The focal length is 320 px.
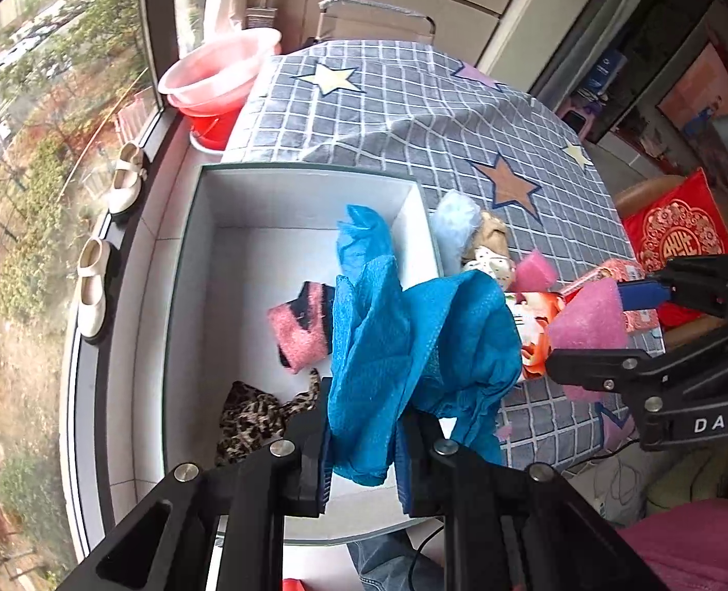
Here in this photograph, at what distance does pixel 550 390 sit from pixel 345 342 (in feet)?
1.17

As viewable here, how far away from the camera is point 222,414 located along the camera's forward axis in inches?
9.51

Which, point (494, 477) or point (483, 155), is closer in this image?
point (494, 477)

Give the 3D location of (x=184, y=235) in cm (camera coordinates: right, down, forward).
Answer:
(-13.4, -4.6, 20.8)

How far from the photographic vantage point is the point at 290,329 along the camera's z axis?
259mm

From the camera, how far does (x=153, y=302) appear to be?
30.51 inches

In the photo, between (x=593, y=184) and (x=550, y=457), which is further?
(x=593, y=184)

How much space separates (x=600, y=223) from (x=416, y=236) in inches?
20.01

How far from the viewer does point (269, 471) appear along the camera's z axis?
67 mm

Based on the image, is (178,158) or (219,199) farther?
(178,158)

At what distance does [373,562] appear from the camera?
0.38 metres

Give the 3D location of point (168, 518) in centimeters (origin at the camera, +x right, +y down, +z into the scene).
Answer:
(-4.3, 4.8, 4.6)

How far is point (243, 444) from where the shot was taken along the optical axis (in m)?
0.20

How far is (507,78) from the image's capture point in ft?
3.85

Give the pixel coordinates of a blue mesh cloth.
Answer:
[411, 348]

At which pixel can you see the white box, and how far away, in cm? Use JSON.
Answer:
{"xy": [189, 286], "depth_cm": 22.7}

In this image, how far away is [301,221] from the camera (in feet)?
1.09

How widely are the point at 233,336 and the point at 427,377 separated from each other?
0.23 meters

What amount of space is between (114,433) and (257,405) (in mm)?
657

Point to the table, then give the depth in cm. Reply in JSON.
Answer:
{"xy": [411, 116], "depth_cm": 44.0}
